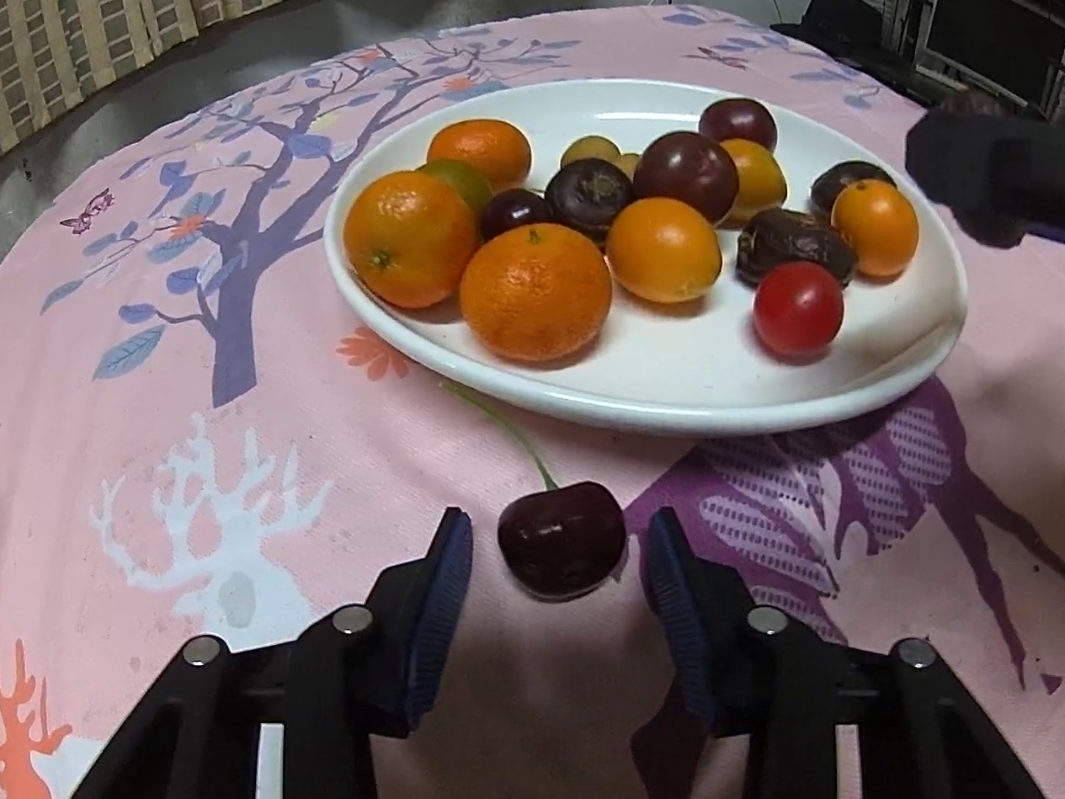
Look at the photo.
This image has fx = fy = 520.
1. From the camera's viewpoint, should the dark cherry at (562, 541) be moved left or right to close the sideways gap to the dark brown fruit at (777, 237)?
right
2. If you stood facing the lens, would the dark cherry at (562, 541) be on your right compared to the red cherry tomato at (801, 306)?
yes
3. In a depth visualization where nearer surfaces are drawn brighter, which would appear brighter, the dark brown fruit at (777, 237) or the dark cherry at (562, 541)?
the dark cherry
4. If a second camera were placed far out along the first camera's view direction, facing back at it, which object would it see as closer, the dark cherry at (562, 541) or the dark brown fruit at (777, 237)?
the dark brown fruit
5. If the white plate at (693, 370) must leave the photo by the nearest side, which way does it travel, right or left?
right
